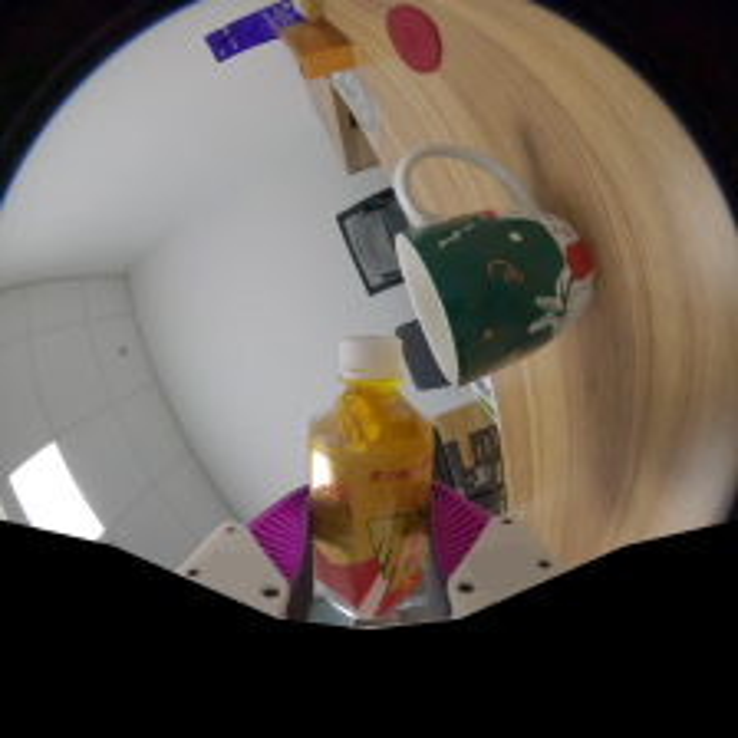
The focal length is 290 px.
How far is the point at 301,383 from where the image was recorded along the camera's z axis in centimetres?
166.1

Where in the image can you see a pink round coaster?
(413, 34)

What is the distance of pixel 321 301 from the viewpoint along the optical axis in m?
1.555

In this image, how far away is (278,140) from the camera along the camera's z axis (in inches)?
44.43

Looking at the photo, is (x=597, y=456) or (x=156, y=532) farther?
(x=156, y=532)

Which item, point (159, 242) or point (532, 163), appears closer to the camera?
point (532, 163)

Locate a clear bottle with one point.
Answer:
(370,462)

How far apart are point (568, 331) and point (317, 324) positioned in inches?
58.95

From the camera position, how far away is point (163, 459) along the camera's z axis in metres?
1.537

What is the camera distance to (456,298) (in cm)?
10.4

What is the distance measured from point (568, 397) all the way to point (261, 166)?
6.198ft

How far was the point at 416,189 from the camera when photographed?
0.377 m

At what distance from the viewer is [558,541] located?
10.04 inches

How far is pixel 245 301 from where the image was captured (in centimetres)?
155.4

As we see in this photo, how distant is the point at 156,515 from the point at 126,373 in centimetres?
98.2

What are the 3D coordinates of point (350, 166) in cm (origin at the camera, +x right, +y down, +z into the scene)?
(-8.7, -87.1, 102.3)

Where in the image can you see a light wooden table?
(627, 364)

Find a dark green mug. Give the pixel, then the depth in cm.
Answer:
(495, 278), 10.4 cm

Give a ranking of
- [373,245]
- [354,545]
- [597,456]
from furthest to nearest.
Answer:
[373,245] > [597,456] > [354,545]

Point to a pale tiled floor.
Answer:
(149,364)

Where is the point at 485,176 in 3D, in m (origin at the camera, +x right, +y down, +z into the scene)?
(0.094, -0.155, 0.181)

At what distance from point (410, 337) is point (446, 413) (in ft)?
3.083
